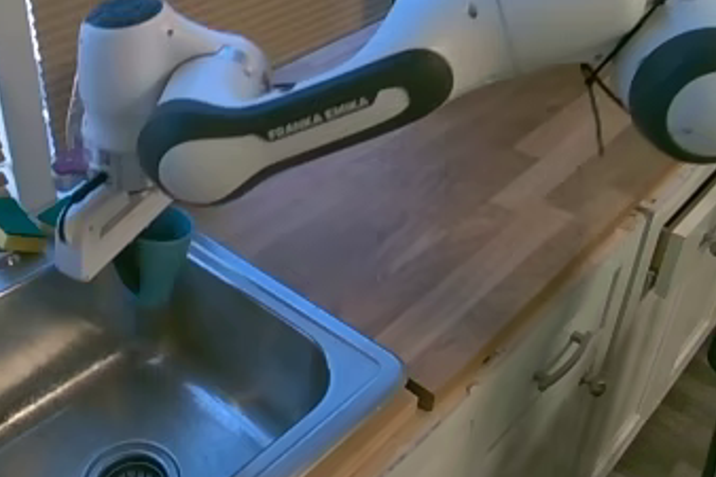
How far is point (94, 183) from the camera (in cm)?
81.0
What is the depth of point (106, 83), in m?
0.758
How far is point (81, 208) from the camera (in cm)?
80.4
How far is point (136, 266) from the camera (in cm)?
93.5
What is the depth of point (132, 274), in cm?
93.3
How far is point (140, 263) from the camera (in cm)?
94.2
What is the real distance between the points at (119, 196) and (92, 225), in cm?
4.3
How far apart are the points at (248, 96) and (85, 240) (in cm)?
21.6
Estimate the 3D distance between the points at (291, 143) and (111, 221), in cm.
24.2
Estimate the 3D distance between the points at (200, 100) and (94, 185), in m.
0.169
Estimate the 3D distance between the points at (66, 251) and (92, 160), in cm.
9.0
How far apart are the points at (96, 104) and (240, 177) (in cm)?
16.4
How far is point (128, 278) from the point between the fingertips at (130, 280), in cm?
1.8
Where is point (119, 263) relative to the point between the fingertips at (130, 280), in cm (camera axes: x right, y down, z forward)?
-0.8, -2.4, -3.0
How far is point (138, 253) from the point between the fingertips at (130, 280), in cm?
5.0
